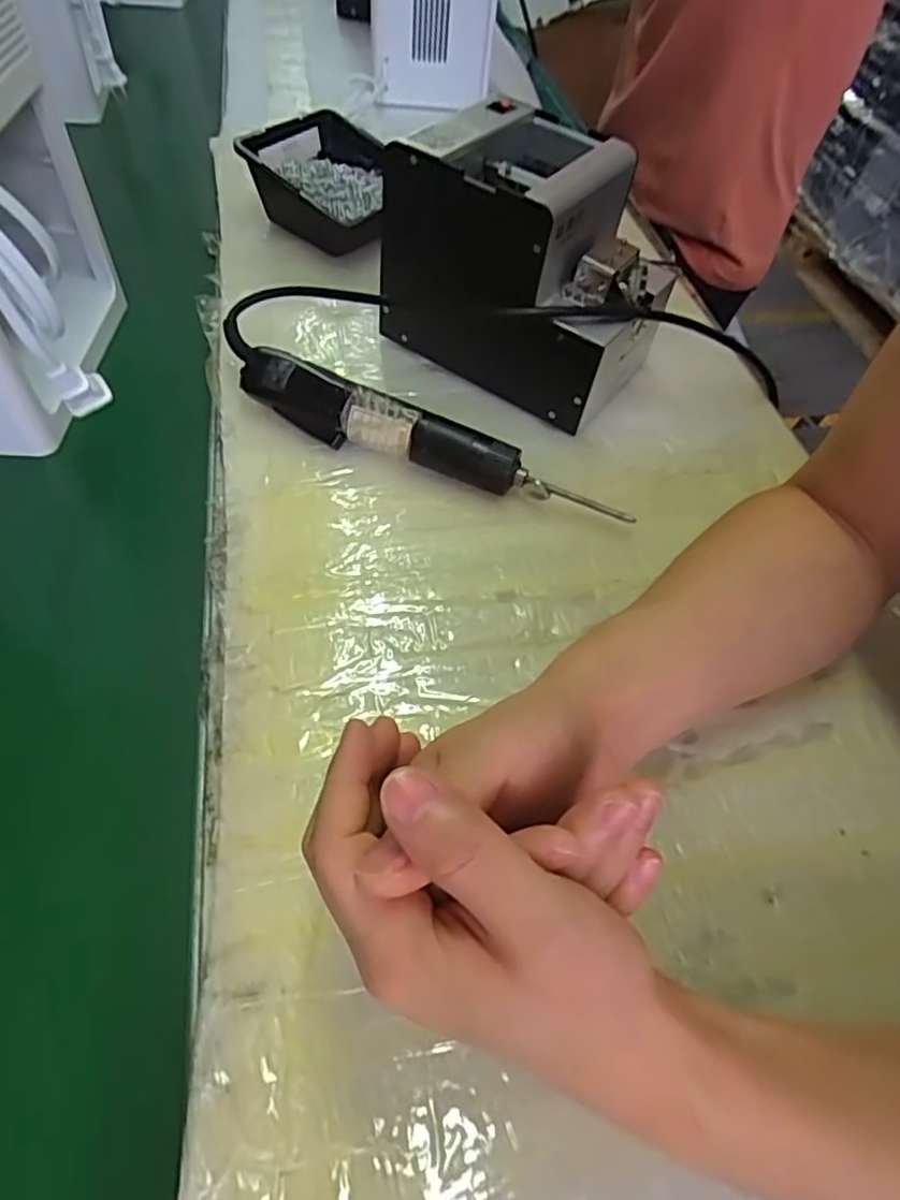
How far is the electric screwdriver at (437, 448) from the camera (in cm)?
44.5
